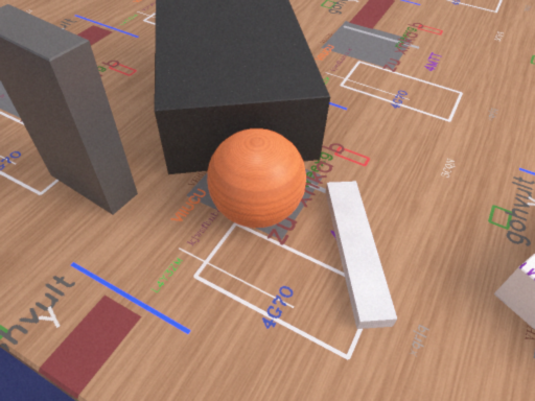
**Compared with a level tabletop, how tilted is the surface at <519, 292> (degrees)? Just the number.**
90

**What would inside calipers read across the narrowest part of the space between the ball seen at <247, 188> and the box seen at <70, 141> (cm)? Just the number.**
6

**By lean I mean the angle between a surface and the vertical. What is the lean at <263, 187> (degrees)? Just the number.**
38

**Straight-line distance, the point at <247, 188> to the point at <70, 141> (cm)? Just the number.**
11

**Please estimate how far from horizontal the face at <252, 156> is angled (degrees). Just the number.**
20

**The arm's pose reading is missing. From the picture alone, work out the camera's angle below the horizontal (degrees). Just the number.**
50

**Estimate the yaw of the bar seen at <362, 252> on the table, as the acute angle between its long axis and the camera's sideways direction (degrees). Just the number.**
85

